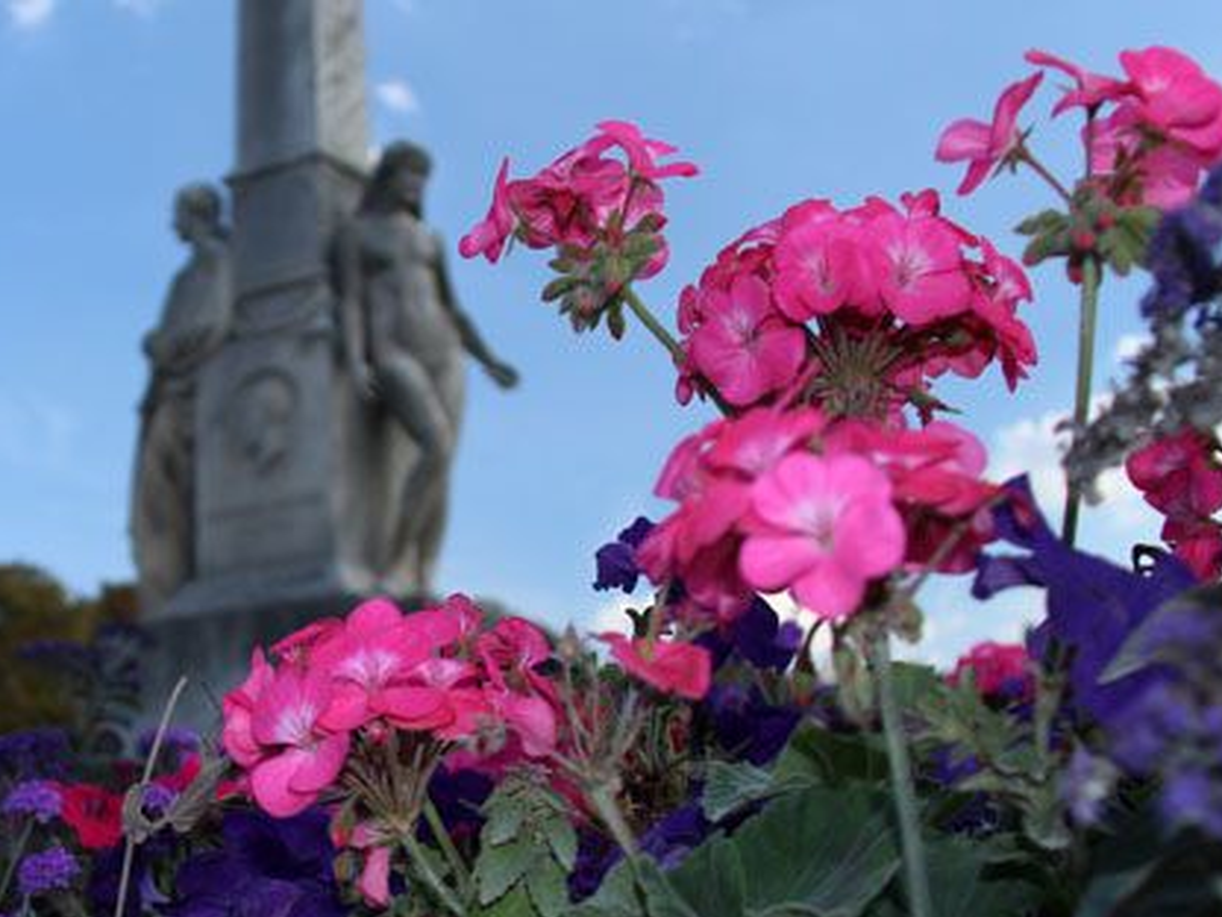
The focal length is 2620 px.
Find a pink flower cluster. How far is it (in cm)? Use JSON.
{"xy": [853, 310], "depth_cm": 76.2}
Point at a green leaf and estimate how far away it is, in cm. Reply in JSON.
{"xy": [779, 874], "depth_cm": 74.1}
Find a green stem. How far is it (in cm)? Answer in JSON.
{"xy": [909, 830], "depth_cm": 71.4}
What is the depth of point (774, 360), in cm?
75.9
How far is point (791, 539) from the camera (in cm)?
69.5
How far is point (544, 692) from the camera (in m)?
0.75
